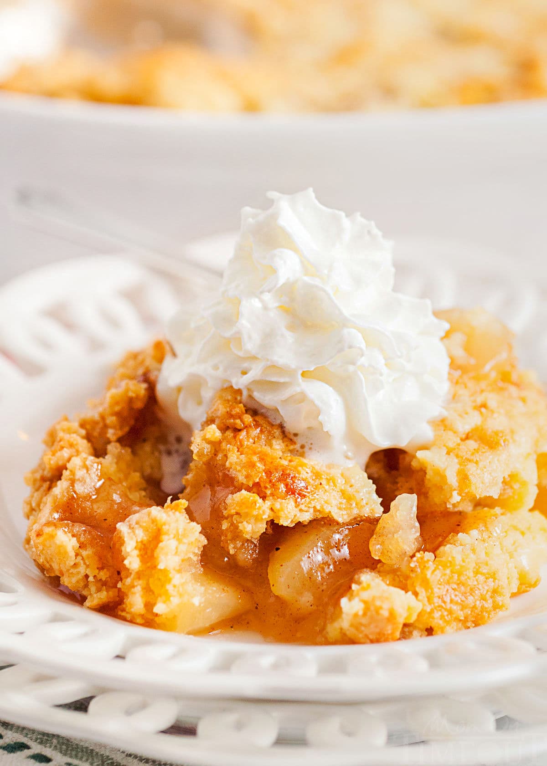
Pick the nearer of the point at (401, 394) and the point at (492, 644). the point at (492, 644)
What is the depth value of the cooked apple slice at (317, 561) in metres? 0.293 meters
Estimate depth: the swirled whipped cream. (Unit: metres) 0.310 meters
how far away is the point at (292, 583) from the camera in this shot
(Unit: metres) 0.292 meters
What is the depth value of the point at (91, 485) in metres? 0.307 meters
